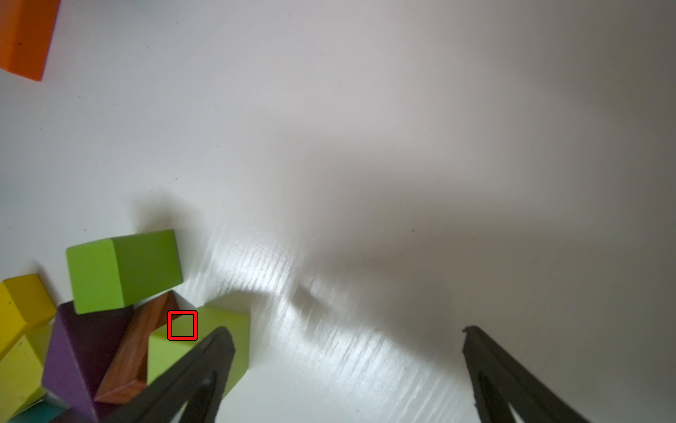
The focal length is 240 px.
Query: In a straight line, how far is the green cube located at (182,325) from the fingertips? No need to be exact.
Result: 74 mm
